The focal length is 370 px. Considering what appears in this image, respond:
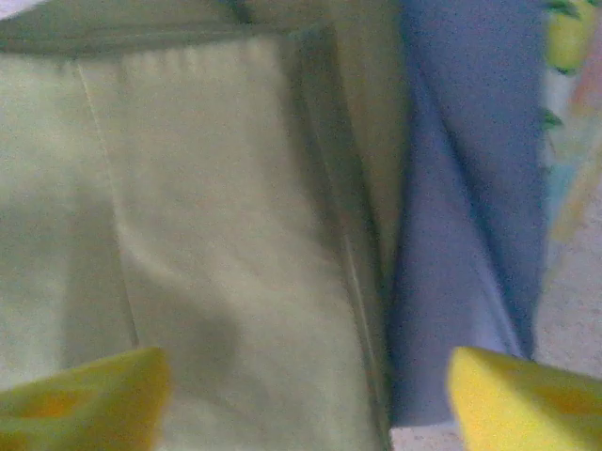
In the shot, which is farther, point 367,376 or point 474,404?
point 367,376

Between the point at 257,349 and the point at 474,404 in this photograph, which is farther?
the point at 257,349

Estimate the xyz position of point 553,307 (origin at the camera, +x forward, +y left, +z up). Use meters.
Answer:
(0.198, -0.136, -0.043)

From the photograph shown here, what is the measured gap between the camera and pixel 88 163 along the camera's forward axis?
0.144m

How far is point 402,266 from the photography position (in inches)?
5.79

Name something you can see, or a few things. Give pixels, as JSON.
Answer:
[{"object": "lavender skirt", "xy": [470, 235]}]

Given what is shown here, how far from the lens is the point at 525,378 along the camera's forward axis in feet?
0.234

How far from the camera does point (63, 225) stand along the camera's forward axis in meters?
0.151

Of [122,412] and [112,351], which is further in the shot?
[112,351]

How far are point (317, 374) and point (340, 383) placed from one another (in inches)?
0.41

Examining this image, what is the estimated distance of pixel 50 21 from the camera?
0.145 meters

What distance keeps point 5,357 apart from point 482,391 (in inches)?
7.11

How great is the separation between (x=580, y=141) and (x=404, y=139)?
0.321 feet

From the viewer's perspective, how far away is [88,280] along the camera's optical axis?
0.509ft

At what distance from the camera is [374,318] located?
150mm

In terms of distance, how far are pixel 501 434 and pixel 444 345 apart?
0.084 m

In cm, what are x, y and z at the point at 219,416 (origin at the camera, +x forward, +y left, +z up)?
(16.0, 3.6, -8.2)

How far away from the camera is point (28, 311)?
0.152 m
